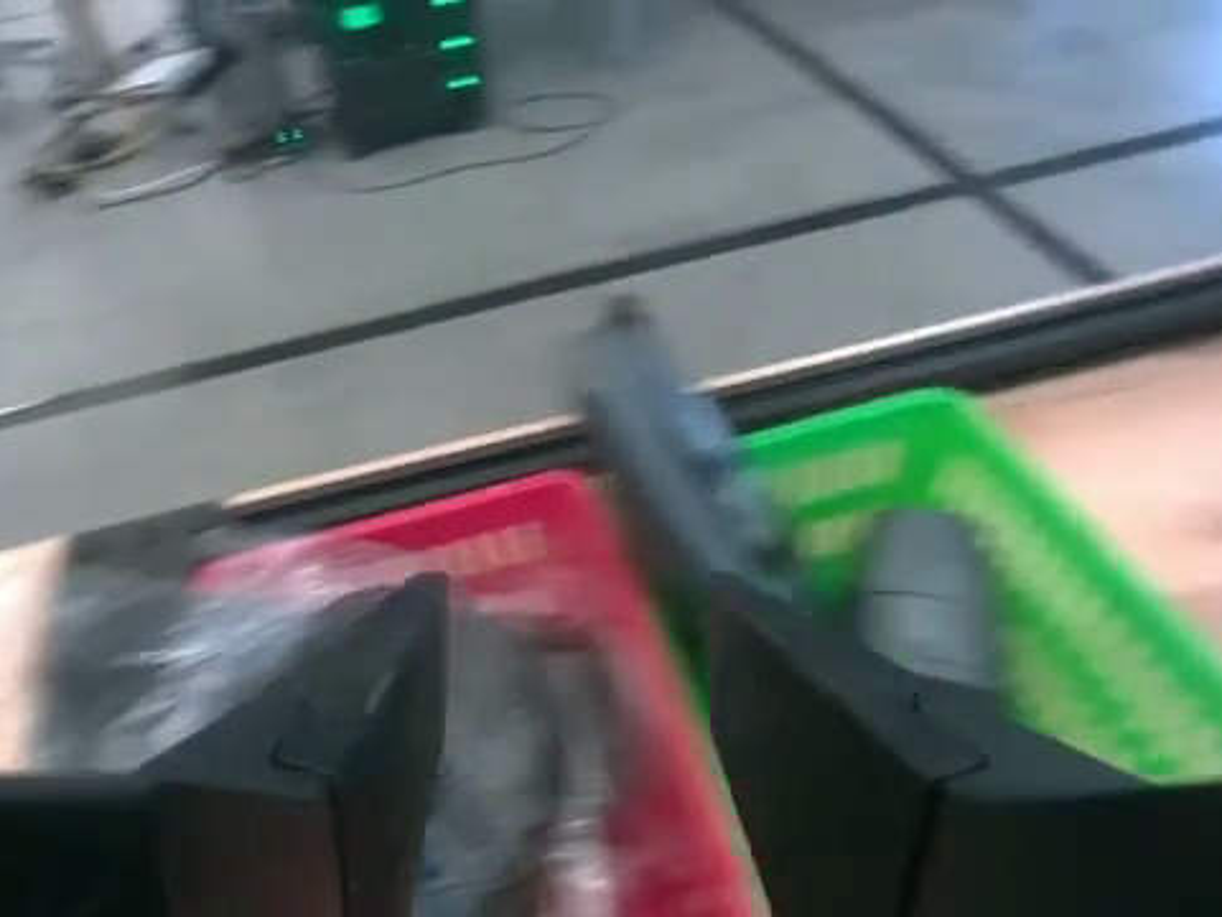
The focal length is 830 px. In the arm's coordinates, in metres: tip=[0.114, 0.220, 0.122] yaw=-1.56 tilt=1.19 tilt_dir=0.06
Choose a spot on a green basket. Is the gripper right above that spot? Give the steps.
Green basket: pixel (1126, 686)
Going straight down, the gripper lands at: (624, 871)
Gap right in the image ≈ 0.117 m
Gap up in the image ≈ 0.035 m
Image right, in the arm's axes = (cos(yaw), sin(yaw)) = (cos(-1.56), sin(-1.56)) = (0.011, -1.000)
Image up, in the arm's axes = (-sin(yaw), cos(yaw)) = (1.000, 0.011)
Move = gap right × image right + gap up × image up = 0.117 × (0.011, -1.000) + 0.035 × (1.000, 0.011) = (0.036, -0.117) m
Goal = tip + move = (0.114, 0.220) + (0.036, -0.117) = (0.150, 0.103) m
Distance to move = √(0.036² + (-0.117)²) = 0.122 m
Lined up (within 0.02 m)? 0.122 ≥ 0.02, so no
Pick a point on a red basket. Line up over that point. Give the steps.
Red basket: pixel (515, 536)
Going straight down, the gripper lands at: (624, 871)
Gap right in the image ≈ -0.021 m
Gap up in the image ≈ 0.094 m
Image right, in the arm's axes = (cos(yaw), sin(yaw)) = (cos(-1.56), sin(-1.56)) = (0.011, -1.000)
Image up, in the arm's axes = (-sin(yaw), cos(yaw)) = (1.000, 0.011)
Move = gap right × image right + gap up × image up = -0.021 × (0.011, -1.000) + 0.094 × (1.000, 0.011) = (0.094, 0.022) m
Goal = tip + move = (0.114, 0.220) + (0.094, 0.022) = (0.208, 0.242) m
Distance to move = √(0.094² + 0.022²) = 0.097 m
Already lined up (within 0.02 m)? 0.097 ≥ 0.02, so no
